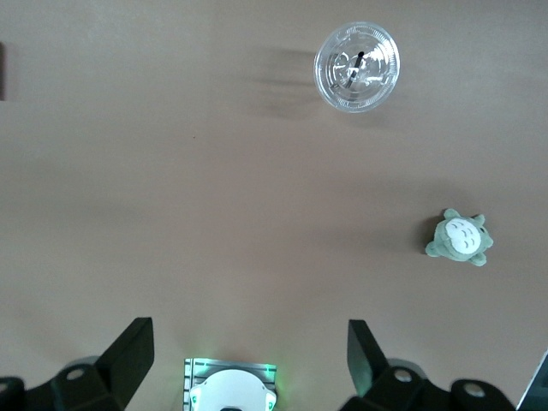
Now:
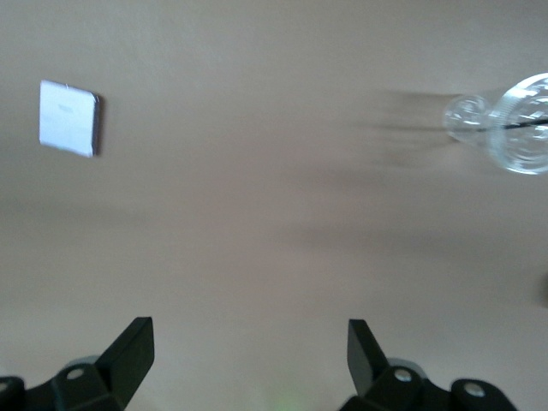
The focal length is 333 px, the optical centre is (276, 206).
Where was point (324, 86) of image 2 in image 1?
[206, 42]
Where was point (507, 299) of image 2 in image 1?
[387, 245]
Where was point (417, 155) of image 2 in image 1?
[295, 108]
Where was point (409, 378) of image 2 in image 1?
on the gripper
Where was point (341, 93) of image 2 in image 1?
[222, 48]
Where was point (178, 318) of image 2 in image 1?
[90, 259]
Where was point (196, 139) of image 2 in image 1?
[95, 87]
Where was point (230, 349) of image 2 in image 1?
[140, 289]
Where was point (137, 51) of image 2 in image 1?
out of view
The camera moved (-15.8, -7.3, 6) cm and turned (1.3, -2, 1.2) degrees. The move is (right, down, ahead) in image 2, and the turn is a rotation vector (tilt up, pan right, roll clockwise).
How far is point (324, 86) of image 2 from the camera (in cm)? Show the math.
Same point in image 1: (206, 42)
Lens distortion: small
Corrected for the turn = (206, 42) rotated by (-1.3, 2, -1.2) degrees = (215, 54)
Parallax in x = 215 - 324 = -109 px
Pixels from centre = 215 - 276 = -61 px
Depth = (focal length * move right - pixels from centre * move ahead) / parallax = (333 * (-15.8) - (-61) * 6) / (-109) = (-5261.4 - (-366)) / (-109) = -4895.4 / (-109) = 44.9 cm
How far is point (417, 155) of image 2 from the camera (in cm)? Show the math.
Same point in image 1: (295, 108)
Lens distortion: small
Corrected for the turn = (295, 108) rotated by (-1.3, 2, -1.2) degrees = (305, 115)
Parallax in x = 305 - 417 = -112 px
Pixels from centre = 305 - 276 = 29 px
Depth = (focal length * move right - pixels from centre * move ahead) / parallax = (333 * (-15.8) - 29 * 6) / (-112) = (-5261.4 - 174) / (-112) = -5435.4 / (-112) = 48.5 cm
